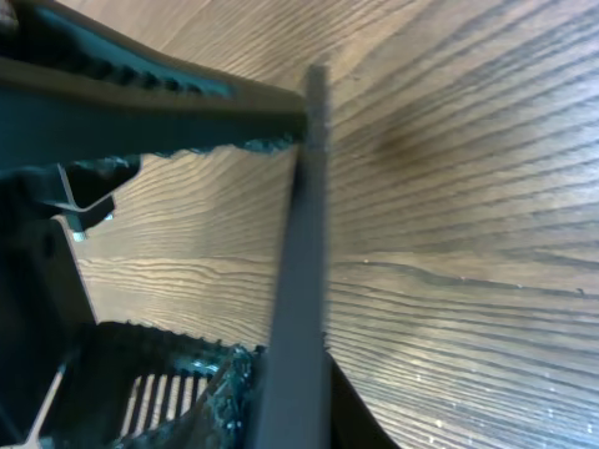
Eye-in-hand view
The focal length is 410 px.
In this photo, of the point at x=126, y=24 and the point at x=356, y=135, the more distant one is the point at x=126, y=24.
Looking through the camera, the point at x=192, y=282 is about 0.381 m away.
Between the point at x=454, y=424 and the point at x=40, y=371, the more distant from the lens is the point at x=454, y=424.
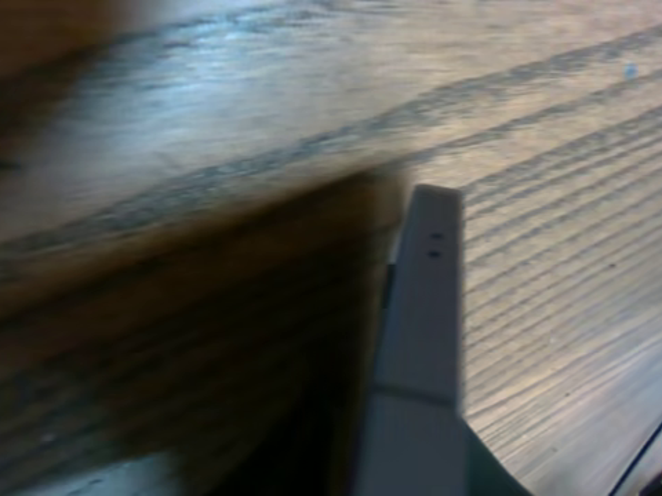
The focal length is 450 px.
In this photo, of the point at x=175, y=346 and the point at x=633, y=68, the more distant one is the point at x=633, y=68.
Looking through the camera, the point at x=275, y=357 is about 0.086 m away.
